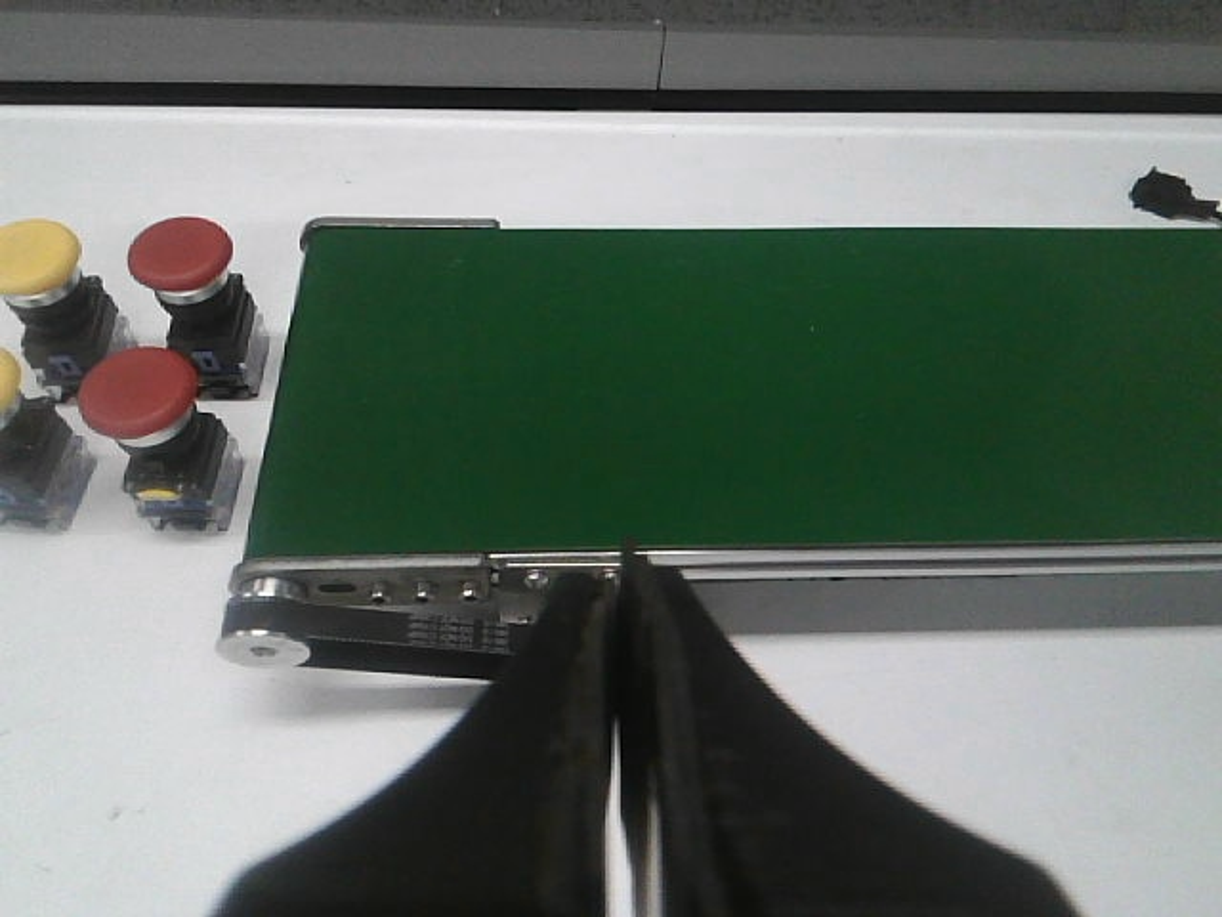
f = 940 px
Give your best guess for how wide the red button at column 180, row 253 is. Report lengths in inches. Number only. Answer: 1.5
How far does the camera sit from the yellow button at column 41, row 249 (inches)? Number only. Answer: 14.5
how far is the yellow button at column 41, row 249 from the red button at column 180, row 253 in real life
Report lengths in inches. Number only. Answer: 2.1
